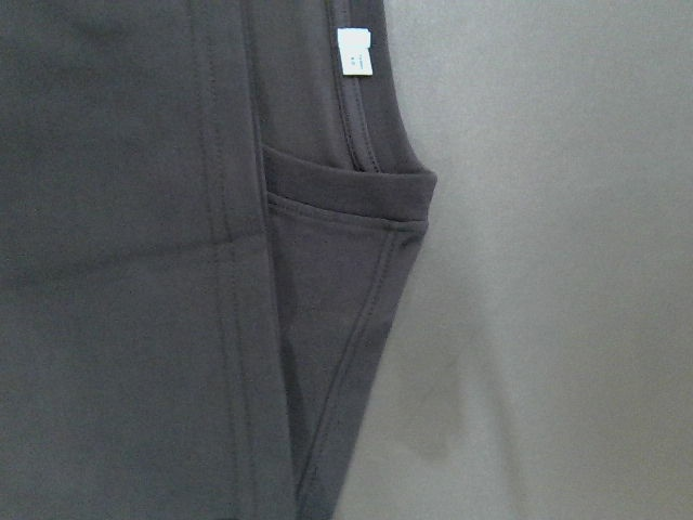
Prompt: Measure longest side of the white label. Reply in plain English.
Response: I make the white label about 1.9 centimeters.

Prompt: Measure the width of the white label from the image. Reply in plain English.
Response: I'd put it at 1.2 centimeters.

